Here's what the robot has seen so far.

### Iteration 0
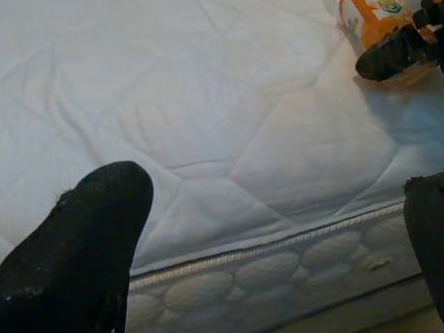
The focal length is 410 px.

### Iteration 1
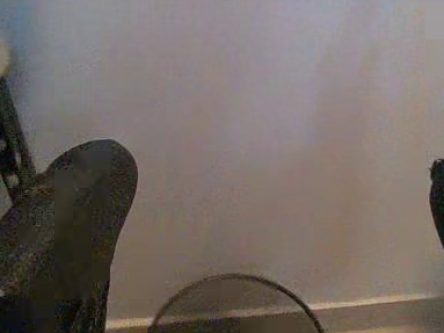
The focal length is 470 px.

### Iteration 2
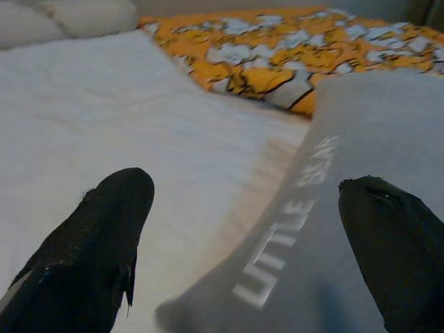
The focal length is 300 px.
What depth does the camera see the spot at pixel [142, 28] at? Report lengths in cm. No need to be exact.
103
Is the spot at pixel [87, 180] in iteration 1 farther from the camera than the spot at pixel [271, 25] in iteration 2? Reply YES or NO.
NO
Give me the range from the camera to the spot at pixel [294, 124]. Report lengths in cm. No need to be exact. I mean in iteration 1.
61
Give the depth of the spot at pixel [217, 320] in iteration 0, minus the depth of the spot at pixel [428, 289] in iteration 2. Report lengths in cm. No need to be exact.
37
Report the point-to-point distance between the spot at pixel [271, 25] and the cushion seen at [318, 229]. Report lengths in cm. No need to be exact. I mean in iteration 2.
103
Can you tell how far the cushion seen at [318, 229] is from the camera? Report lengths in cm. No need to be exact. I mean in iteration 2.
18
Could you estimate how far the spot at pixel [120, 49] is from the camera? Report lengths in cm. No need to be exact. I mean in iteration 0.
40
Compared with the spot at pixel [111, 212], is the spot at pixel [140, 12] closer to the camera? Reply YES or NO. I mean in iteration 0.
NO
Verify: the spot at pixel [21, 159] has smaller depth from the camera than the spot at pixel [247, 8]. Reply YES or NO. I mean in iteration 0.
YES
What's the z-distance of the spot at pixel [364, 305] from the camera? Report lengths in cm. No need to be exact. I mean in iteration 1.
94
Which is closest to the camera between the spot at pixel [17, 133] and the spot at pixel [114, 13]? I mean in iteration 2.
spot at pixel [17, 133]
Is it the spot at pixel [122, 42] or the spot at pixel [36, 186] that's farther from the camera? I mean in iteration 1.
spot at pixel [122, 42]
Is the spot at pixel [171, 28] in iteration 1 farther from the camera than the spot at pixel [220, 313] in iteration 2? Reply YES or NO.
YES
